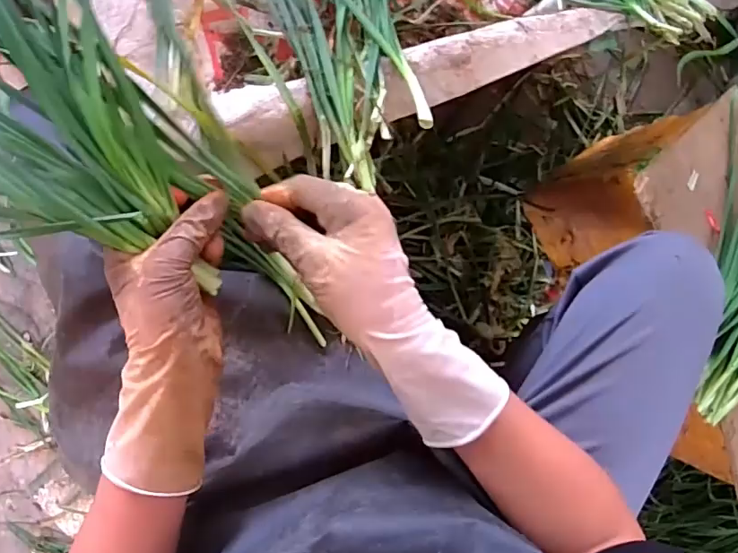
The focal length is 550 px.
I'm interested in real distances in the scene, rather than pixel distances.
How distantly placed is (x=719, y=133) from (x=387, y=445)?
58.9 centimetres

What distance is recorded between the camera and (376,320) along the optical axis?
308mm

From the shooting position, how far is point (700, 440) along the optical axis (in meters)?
0.677

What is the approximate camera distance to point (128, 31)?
1.360 feet

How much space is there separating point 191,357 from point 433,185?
0.592 metres

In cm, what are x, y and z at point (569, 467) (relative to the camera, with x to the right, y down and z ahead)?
(13.9, 12.1, 33.8)

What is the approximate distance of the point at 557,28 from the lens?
0.493m

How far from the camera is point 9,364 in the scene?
28.97 inches

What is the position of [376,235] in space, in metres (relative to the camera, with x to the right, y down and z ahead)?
(0.004, -0.023, 0.313)

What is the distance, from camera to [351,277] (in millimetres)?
308

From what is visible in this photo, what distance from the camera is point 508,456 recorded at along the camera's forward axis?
1.126 ft

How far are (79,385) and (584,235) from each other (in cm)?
65.6

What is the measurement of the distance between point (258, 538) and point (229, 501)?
5.1cm

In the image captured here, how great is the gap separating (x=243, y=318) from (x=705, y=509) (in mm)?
838

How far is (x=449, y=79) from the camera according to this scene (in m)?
0.483

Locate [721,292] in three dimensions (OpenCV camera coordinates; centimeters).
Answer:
(33.6, 0.1, 44.2)

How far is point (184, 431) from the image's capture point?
0.312 meters
